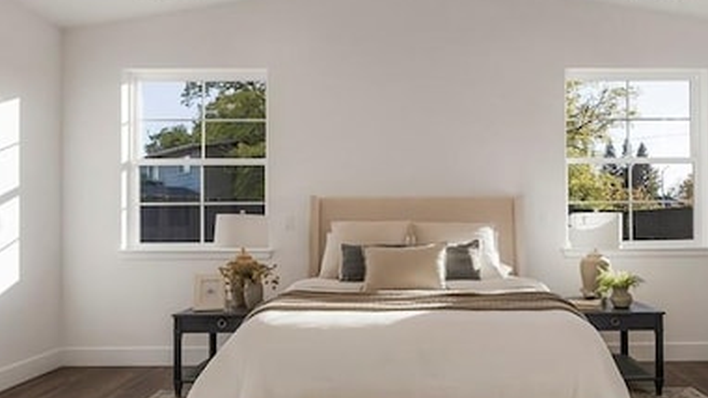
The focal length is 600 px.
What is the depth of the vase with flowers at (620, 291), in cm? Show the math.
Endpoints: (597, 283), (642, 283)
True span ≈ 30.7 cm
Span in the image = 642 - 597 = 45 px
Depth = focal length × true span / span in the image = 600 × 30.7 / 45 = 409.3 cm
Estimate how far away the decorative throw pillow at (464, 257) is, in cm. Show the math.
Endpoints: (463, 241), (463, 280)
True span ≈ 25.5 cm
Span in the image = 280 - 241 = 39 px
Depth = focal length × true span / span in the image = 600 × 25.5 / 39 = 392.3 cm
